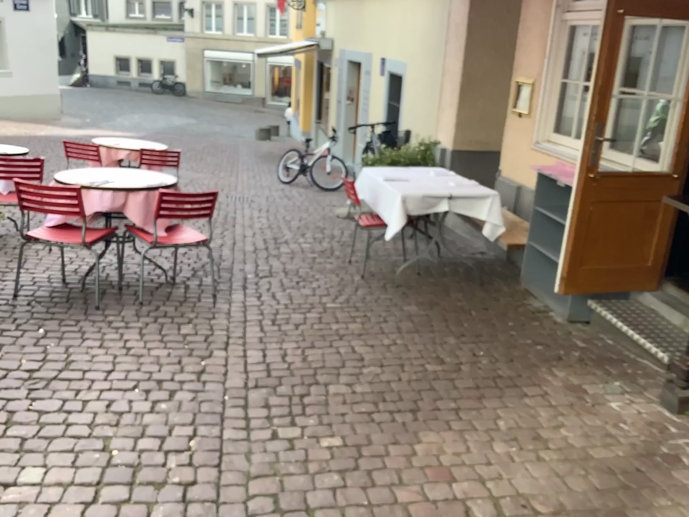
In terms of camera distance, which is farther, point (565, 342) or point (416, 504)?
point (565, 342)

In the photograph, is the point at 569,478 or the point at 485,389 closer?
the point at 569,478

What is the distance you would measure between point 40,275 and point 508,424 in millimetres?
3503

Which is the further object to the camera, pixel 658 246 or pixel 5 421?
pixel 658 246

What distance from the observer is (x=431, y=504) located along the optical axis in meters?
2.29

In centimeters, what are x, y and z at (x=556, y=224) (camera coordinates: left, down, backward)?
(-142, -23, -465)

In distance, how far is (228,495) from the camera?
230 cm

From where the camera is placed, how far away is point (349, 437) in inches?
108

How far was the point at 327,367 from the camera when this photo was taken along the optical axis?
11.5 ft

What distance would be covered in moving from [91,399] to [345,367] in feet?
4.09

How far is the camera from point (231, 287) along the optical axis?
4.89 m

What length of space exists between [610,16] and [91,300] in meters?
3.43

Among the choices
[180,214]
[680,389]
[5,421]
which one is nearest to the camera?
[5,421]

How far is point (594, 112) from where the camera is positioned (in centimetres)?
378

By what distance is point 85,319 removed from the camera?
13.0ft

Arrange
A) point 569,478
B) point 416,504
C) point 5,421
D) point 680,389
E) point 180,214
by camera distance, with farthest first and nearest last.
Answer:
point 180,214, point 680,389, point 5,421, point 569,478, point 416,504

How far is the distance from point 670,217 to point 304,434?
279cm

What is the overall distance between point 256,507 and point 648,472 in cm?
146

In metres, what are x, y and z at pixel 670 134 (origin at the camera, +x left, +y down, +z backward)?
(-1.89, -0.72, -4.04)

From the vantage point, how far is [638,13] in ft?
11.9

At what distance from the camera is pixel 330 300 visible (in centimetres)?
468

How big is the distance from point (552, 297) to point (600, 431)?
2.05m

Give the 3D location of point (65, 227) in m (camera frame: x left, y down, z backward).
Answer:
(1.66, -0.19, -4.05)
